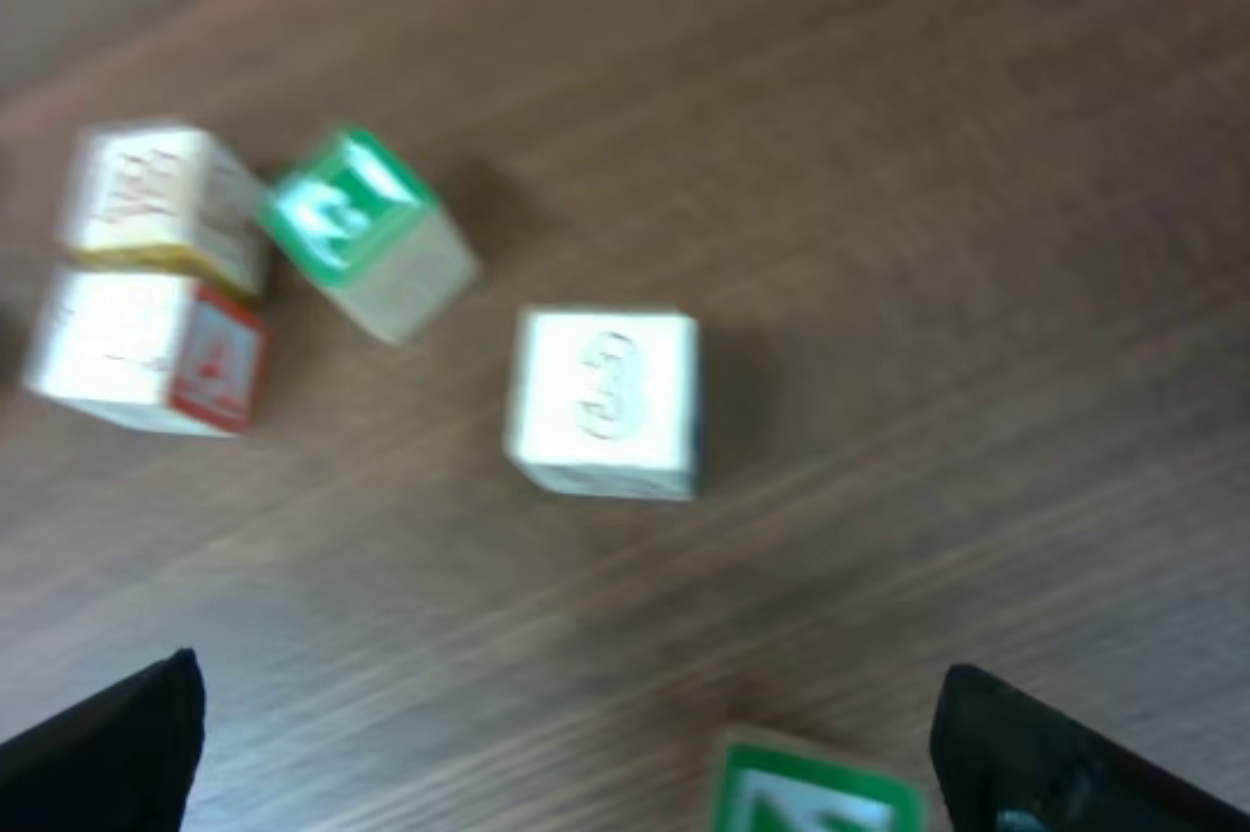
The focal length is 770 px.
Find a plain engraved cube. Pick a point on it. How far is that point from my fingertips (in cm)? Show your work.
Where the fingertips would meet: pixel (566, 701), depth ≈ 9.5 cm
Plain engraved cube: pixel (605, 396), depth ≈ 14.3 cm
Ahead = object depth − fingertip depth = 14.3 − 9.5 = 4.8 cm
Right of the fingertips ≈ 0.7 cm
Down from the fingertips ≈ -4.0 cm
Straight-line distance = √(ahead² + right² + down²) = √(4.8² + 0.7² + (-4.0)²) = 6.3 cm
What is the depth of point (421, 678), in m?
0.16
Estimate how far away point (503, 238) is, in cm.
19.2
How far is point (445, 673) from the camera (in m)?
0.16
